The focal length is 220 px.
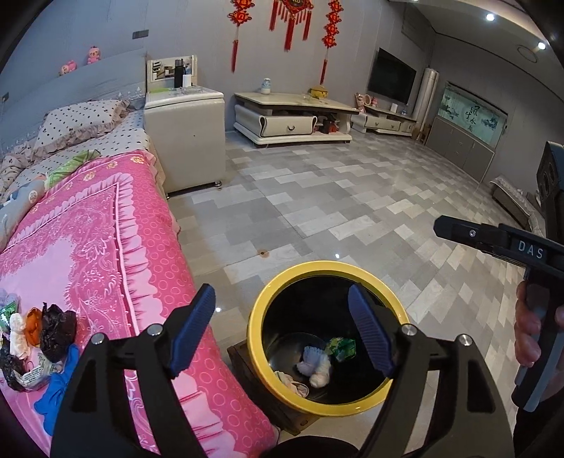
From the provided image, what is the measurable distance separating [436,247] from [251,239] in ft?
3.94

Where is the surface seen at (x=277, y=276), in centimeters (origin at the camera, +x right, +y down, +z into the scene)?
(-0.9, 7.9, 35.2)

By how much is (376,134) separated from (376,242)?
2862 millimetres

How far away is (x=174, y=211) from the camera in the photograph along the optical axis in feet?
3.71

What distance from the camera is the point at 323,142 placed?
2.31m

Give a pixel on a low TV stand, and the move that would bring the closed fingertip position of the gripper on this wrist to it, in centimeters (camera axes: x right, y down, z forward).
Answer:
[293,120], offset (9.3, -106.3, 174.3)

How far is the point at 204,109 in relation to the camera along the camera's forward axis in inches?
38.79

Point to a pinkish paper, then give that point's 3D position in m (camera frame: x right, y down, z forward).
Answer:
(294,382), at (0.027, 0.356, 0.409)

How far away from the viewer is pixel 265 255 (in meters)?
0.99

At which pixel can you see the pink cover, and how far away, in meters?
(106,247), 0.280 meters

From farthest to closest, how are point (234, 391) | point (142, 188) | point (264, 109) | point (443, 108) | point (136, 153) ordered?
point (443, 108) → point (264, 109) → point (136, 153) → point (142, 188) → point (234, 391)

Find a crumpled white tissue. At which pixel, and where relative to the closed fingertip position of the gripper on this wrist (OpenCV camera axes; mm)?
(316,366), offset (74, 276, 282)

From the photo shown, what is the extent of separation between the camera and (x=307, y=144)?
7.095ft

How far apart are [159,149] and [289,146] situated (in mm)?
1353

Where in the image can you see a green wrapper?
[340,347]

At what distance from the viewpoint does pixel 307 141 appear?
2.23 metres

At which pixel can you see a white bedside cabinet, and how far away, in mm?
(187, 130), 1006 mm

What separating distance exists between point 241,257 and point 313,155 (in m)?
1.36

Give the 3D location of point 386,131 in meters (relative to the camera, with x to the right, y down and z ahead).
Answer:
(1.832, -1.728, 3.245)

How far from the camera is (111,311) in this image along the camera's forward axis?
0.679 ft

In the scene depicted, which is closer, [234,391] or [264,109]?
[234,391]

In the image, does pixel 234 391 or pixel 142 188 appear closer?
pixel 234 391

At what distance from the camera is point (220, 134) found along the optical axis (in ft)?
3.71
